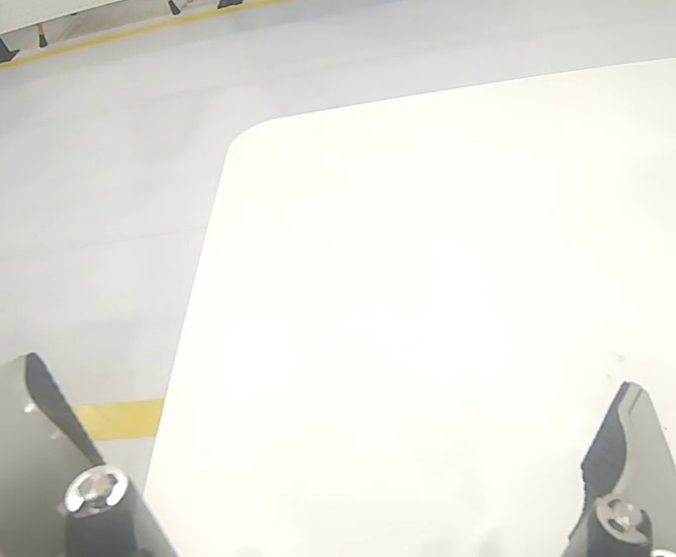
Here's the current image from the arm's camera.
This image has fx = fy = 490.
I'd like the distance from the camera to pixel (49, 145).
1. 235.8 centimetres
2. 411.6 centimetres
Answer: 1. 235.8 centimetres
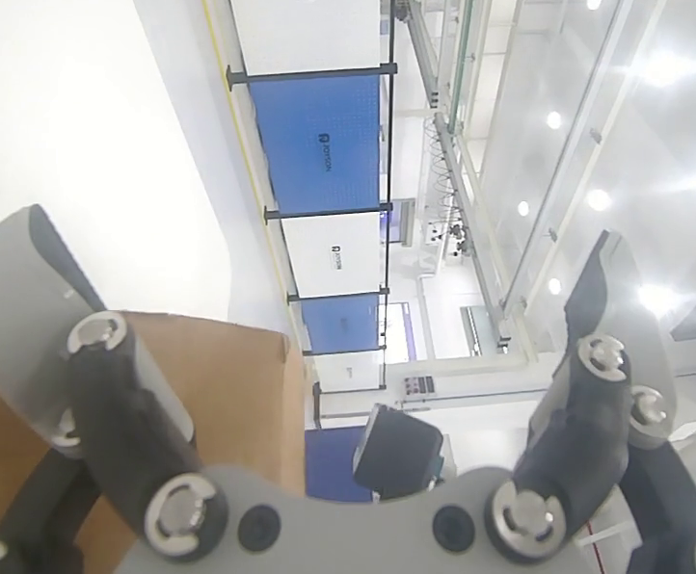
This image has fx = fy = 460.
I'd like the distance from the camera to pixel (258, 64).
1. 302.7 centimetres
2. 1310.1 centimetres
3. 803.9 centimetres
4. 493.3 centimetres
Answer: 1. 302.7 centimetres
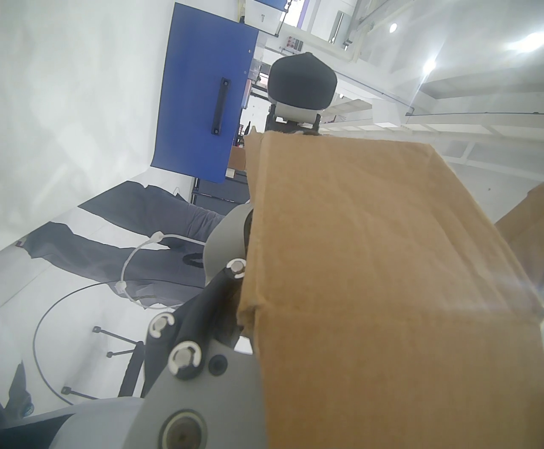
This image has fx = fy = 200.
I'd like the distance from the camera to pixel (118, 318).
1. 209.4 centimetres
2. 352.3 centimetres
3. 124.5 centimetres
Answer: 1. 209.4 centimetres
